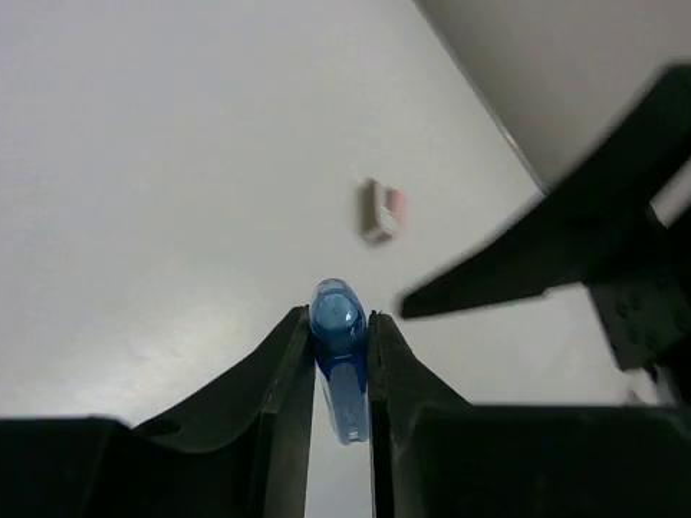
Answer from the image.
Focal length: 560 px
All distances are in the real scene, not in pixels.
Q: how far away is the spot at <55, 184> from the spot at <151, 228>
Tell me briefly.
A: approx 7.0 centimeters
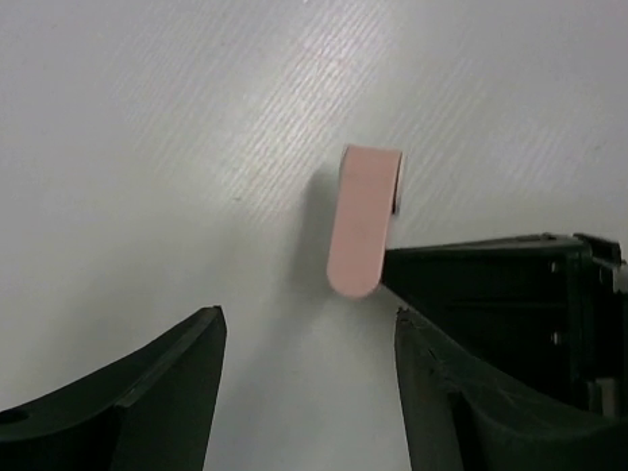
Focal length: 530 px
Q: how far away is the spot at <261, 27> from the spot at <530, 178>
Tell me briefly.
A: approx 16.7 centimeters
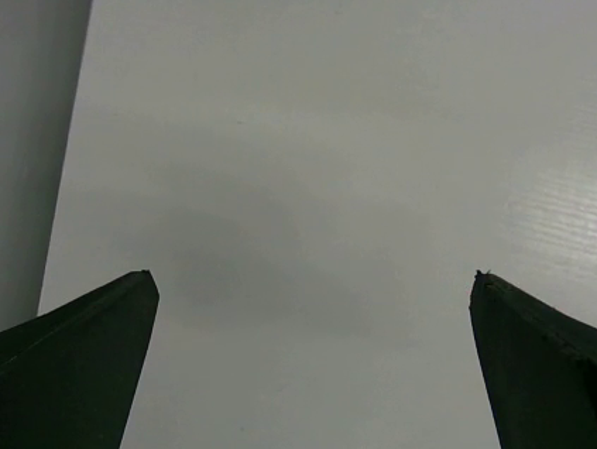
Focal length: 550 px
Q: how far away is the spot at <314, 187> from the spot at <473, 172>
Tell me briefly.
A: approx 10.1 centimeters
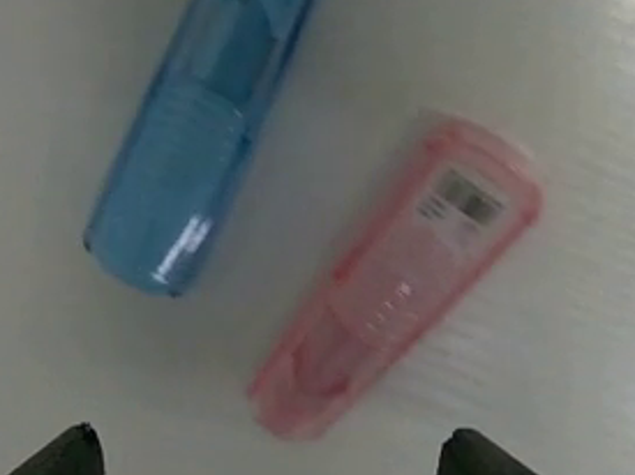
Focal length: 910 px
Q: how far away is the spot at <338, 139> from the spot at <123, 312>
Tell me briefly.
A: approx 6.8 centimeters
